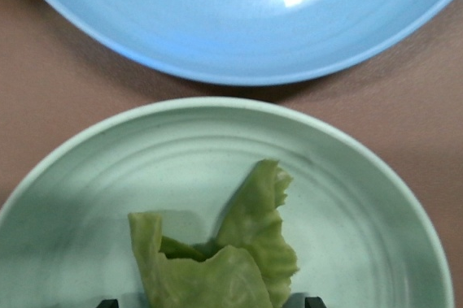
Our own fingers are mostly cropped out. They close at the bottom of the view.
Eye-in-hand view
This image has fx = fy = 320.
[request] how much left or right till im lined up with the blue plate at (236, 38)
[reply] 12 millimeters right to line up with the blue plate at (236, 38).
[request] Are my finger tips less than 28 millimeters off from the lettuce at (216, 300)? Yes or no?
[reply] No
